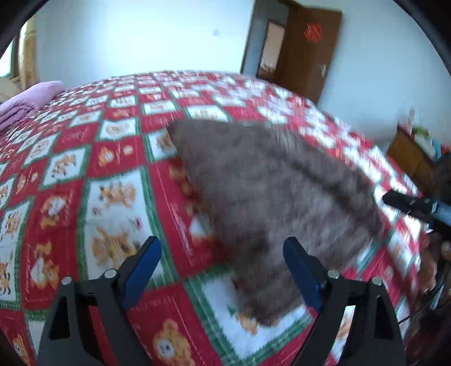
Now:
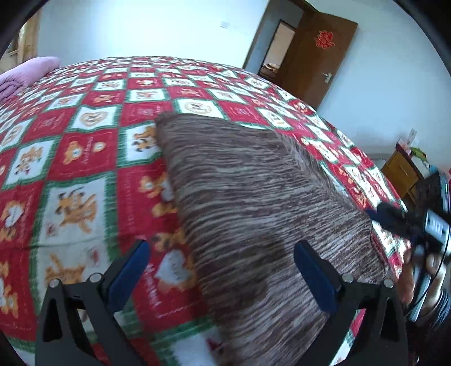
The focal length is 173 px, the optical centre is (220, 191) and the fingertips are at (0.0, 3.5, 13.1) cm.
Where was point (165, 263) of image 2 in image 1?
[196, 224]
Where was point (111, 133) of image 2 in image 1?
[136, 139]
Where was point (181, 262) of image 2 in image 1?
[209, 222]
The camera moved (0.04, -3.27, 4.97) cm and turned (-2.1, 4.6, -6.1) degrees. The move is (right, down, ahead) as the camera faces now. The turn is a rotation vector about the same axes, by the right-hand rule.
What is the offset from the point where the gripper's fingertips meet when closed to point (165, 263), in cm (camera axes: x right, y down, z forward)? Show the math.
In image 1: (196, 224)
Lens distortion: too large to triangulate
Depth ≈ 12.1 cm
Right of the camera ≈ -4.2 cm
Down from the camera ≈ 5.6 cm
Offset = (right, down, depth) − fingertips = (-4.2, 5.6, 12.1) − (0.0, 3.5, 13.1) = (-4.2, 2.1, -1.0) cm
Is that point where the fingertips would close? no
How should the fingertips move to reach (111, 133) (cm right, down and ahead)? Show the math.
In image 1: (136, 139)
Lens distortion: too large to triangulate
Depth ≈ 20.7 cm
Right of the camera ≈ -16.0 cm
Down from the camera ≈ -8.6 cm
Offset = (right, down, depth) − fingertips = (-16.0, -8.6, 20.7) − (0.0, 3.5, 13.1) = (-16.0, -12.1, 7.6) cm
Is that point where the fingertips would close? no
